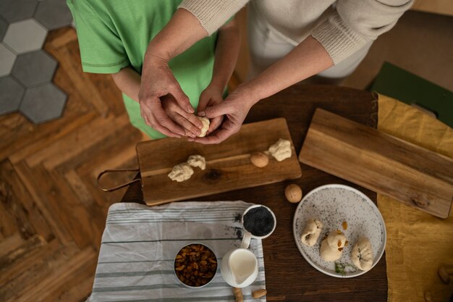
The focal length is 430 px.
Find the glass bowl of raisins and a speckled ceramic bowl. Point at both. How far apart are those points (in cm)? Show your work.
Glass bowl of raisins: pixel (195, 265), depth ≈ 93.5 cm
Speckled ceramic bowl: pixel (333, 219), depth ≈ 101.9 cm
Gap across the image ≈ 33.2 cm
Depth gap = 101.9 − 93.5 = 8.4 cm
Straight-line distance = √(gap across the image² + depth gap²) = √(33.2² + 8.4²) = 34.2 cm
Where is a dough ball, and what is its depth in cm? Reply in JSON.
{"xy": [362, 254], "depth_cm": 96.0}
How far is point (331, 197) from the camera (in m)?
1.034
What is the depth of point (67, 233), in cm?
152.5
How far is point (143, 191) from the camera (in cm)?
100.7
